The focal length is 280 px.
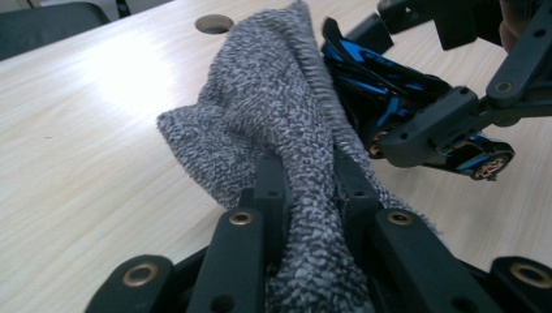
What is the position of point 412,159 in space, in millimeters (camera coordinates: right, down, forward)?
(58, 2, 118)

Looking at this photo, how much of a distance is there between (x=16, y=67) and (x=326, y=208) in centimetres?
35.2

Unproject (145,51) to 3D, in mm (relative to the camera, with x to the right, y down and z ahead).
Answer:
(-143, -116, 310)

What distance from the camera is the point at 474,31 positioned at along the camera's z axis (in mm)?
157

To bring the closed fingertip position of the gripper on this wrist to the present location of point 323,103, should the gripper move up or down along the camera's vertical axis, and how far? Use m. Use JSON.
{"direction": "up", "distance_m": 0.025}

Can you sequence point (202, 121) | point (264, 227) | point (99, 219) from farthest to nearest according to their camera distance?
point (99, 219)
point (202, 121)
point (264, 227)

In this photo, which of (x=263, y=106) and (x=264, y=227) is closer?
(x=264, y=227)

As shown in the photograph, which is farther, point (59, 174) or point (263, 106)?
point (59, 174)

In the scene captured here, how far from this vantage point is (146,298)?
0.161ft

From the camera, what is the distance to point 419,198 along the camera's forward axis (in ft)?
0.734

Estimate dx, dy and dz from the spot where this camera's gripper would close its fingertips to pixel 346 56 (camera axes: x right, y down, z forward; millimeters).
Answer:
(24, -54, 22)

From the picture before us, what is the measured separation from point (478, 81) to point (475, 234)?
0.678 ft

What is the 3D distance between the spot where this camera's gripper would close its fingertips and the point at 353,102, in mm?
47

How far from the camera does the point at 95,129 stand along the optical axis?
9.47 inches

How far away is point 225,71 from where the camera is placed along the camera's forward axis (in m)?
0.107

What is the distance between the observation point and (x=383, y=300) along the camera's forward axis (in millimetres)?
66

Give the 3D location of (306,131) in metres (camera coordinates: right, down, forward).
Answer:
(0.010, -0.008, 0.092)

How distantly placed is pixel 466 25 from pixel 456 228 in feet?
0.467

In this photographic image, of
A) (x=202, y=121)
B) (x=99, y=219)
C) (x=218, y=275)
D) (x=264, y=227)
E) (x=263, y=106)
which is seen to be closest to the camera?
(x=218, y=275)

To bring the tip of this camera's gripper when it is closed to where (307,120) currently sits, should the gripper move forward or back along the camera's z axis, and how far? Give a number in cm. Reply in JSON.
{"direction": "back", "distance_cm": 1.9}

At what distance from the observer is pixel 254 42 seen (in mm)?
110

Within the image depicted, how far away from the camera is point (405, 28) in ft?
0.512

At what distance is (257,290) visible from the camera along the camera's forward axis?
0.049 metres

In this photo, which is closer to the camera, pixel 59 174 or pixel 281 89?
pixel 281 89

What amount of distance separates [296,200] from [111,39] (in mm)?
337

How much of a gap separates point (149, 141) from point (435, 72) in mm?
321

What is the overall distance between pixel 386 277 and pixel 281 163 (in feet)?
0.142
